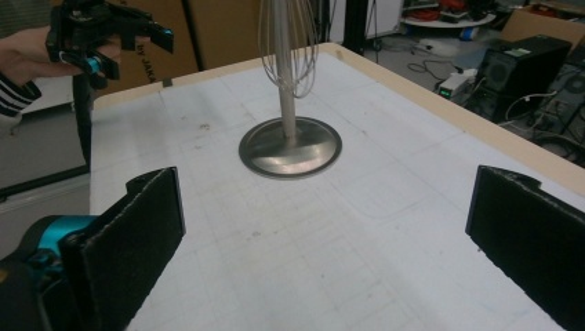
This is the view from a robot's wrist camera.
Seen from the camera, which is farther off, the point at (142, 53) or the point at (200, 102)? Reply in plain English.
My answer is the point at (142, 53).
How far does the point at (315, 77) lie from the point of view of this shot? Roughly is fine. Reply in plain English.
Roughly 60 cm from the viewpoint.
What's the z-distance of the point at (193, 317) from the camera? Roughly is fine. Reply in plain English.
The depth is 25 cm.
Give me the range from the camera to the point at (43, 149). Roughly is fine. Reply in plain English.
Around 161 cm.
